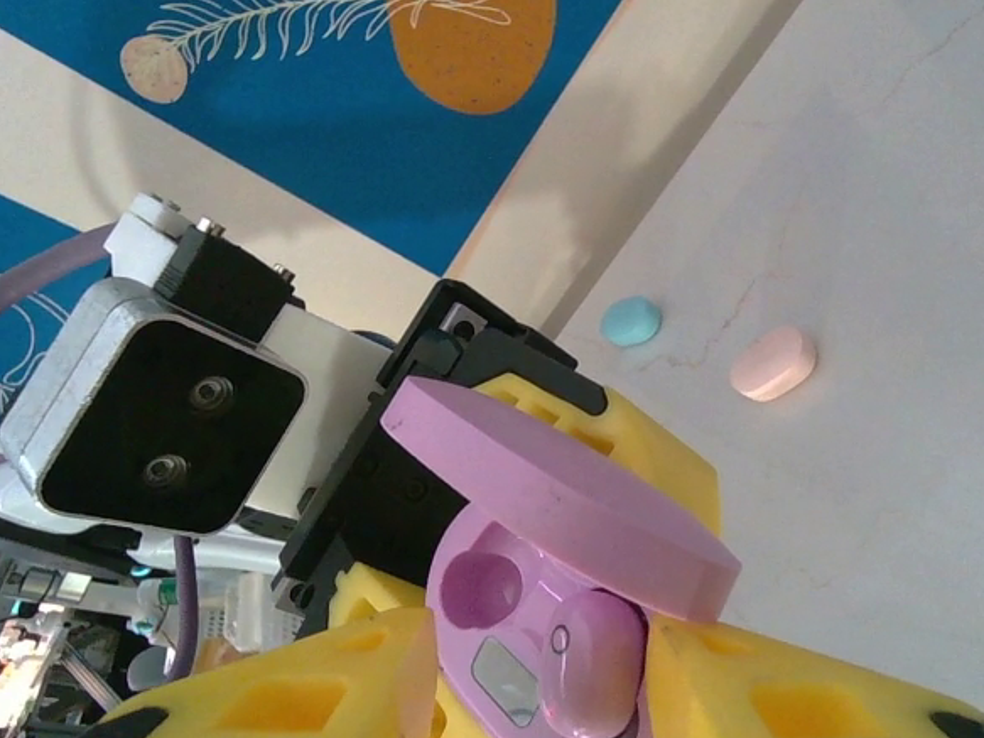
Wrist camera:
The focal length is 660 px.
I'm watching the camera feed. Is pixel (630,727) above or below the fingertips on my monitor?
below
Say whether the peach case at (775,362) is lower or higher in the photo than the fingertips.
higher
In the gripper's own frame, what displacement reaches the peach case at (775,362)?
16.0 cm to the right, 10.6 cm down and 34.9 cm forward
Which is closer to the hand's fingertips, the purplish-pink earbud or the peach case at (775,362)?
the purplish-pink earbud
